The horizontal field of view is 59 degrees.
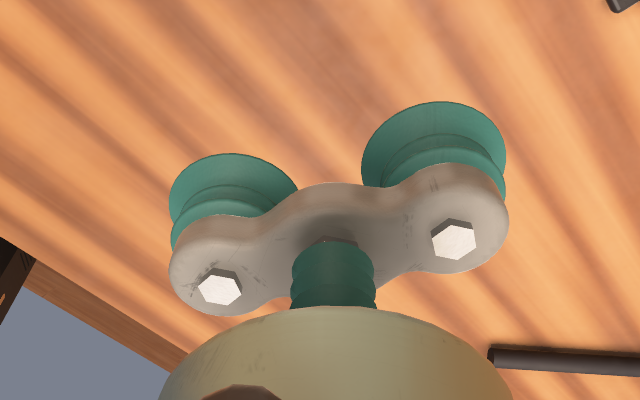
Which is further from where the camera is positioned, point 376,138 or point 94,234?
point 94,234

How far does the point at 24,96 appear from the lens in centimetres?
31.9

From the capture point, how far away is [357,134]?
33.4 cm

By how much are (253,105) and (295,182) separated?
6.0 centimetres

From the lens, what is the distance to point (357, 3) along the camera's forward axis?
0.933ft

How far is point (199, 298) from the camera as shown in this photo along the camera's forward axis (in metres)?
0.120

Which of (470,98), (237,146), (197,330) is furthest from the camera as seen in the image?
(197,330)

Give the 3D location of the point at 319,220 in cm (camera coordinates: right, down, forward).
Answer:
(0.0, 0.4, 10.8)

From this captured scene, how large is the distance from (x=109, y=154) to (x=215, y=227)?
256 mm

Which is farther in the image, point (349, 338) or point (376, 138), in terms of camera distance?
point (376, 138)

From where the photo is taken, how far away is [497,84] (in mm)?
313

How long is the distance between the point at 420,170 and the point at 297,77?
0.695ft

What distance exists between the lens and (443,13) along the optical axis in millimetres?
287

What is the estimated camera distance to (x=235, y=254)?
0.370 ft

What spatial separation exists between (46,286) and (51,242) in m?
1.324

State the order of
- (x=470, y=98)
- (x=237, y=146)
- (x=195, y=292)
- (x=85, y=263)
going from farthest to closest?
(x=85, y=263)
(x=237, y=146)
(x=470, y=98)
(x=195, y=292)

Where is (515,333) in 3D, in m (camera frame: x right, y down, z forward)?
(0.157, 0.107, 0.453)

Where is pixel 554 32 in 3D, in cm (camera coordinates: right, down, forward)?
(12.2, -8.7, 29.3)

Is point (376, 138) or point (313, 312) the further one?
point (376, 138)

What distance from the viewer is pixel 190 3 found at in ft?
0.935

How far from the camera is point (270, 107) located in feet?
1.059

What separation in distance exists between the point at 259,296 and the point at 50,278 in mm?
1612

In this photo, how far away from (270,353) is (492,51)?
273 millimetres
